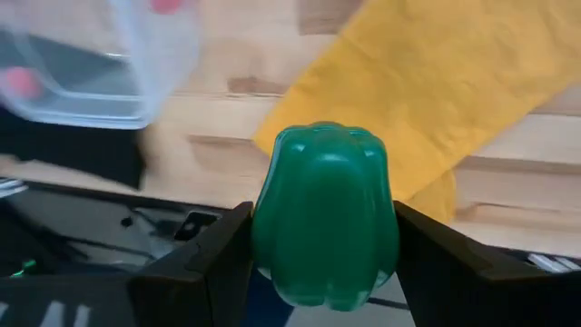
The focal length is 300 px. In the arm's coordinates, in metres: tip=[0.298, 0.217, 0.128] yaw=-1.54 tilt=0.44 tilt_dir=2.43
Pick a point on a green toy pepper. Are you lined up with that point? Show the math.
Green toy pepper: at (324, 200)
Going straight down, the gripper lands at: (323, 215)
Offset right in the picture ≈ 0.002 m
Offset up in the picture ≈ 0.027 m
Picture right, in the arm's axes = (cos(yaw), sin(yaw)) = (cos(-1.54), sin(-1.54)) = (0.031, -1.000)
Picture up, in the arm's axes = (-sin(yaw), cos(yaw)) = (1.000, 0.031)
Move = offset right * picture right + offset up * picture up = 0.002 * (0.031, -1.000) + 0.027 * (1.000, 0.031) = (0.027, -0.001) m
New position = tip + move = (0.298, 0.217) + (0.027, -0.001) = (0.325, 0.216) m
Distance to move = sqrt(0.027^2 + (-0.001)^2) = 0.027 m
Lined up (within 0.02 m)? 0.027 >= 0.02, so no
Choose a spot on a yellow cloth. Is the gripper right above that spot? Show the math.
Yellow cloth: at (454, 91)
Going straight down, the gripper lands at: (323, 215)
Offset right in the picture ≈ 0.055 m
Offset up in the picture ≈ 0.003 m
Picture right, in the arm's axes = (cos(yaw), sin(yaw)) = (cos(-1.54), sin(-1.54)) = (0.031, -1.000)
Picture up, in the arm's axes = (-sin(yaw), cos(yaw)) = (1.000, 0.031)
Move = offset right * picture right + offset up * picture up = 0.055 * (0.031, -1.000) + 0.003 * (1.000, 0.031) = (0.005, -0.055) m
New position = tip + move = (0.298, 0.217) + (0.005, -0.055) = (0.303, 0.162) m
Distance to move = sqrt(0.005^2 + (-0.055)^2) = 0.055 m
Lined up (within 0.02 m)? 0.055 >= 0.02, so no
